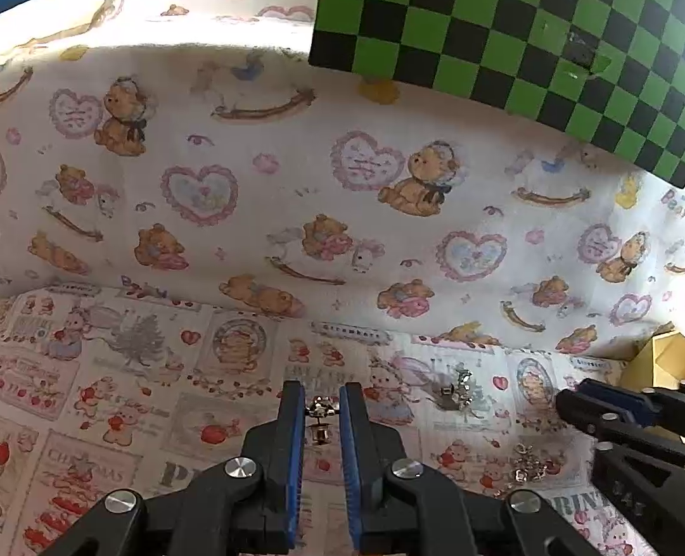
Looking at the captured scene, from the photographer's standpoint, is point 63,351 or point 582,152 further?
point 63,351

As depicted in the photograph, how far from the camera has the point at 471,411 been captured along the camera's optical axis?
190mm

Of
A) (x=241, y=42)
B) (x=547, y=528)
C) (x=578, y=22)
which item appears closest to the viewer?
(x=547, y=528)

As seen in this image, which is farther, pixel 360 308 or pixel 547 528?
pixel 360 308

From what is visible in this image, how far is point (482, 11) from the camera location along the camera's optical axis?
0.303ft

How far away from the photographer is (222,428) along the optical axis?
0.512 feet

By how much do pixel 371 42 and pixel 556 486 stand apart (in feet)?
0.710

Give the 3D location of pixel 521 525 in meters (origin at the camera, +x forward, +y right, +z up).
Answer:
(0.057, 0.035, -0.046)

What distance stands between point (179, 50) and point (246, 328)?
0.141m

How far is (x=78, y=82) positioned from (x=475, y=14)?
0.512 ft

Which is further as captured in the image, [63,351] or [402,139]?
[63,351]

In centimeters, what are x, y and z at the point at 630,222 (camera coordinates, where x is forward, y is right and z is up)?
(16.3, 15.2, 3.0)

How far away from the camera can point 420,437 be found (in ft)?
0.571

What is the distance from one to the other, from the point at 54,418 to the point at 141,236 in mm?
102

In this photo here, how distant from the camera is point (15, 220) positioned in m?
0.165

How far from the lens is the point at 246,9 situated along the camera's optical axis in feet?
0.646

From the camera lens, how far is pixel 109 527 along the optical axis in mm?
52

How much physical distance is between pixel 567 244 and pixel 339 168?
0.123 metres

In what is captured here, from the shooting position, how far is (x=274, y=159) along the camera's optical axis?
0.152 metres

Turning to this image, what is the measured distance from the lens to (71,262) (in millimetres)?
191

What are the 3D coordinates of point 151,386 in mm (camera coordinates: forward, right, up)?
(163, -90, -51)

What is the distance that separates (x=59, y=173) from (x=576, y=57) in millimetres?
227

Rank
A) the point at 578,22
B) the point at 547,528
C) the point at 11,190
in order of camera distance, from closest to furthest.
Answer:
1. the point at 547,528
2. the point at 578,22
3. the point at 11,190
